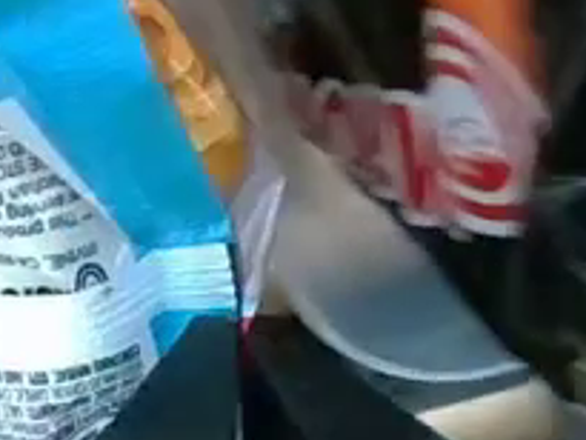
Tell me how far into the scene the pale blue packet at (12,161) sits, measured from the camera. -> The range from the camera to the pale blue packet at (12,161) is 104 mm.
Along the viewing direction, how far away is point (218,227)? -> From where the picture was taken, point (218,227) is about 111 mm away.
I'm trying to tell which is farther from the camera, point (204,224) or point (370,230). -> Of point (204,224) and point (370,230), the one farther from the camera is point (370,230).
Taking point (172,401) as the closer one, how much farther is point (15,247)? -> With point (172,401) set to zero depth, point (15,247) sits at 26 mm.
How far into the scene is point (167,250), counting from the camera? -> From where the picture was taken, point (167,250) is about 110 mm away.
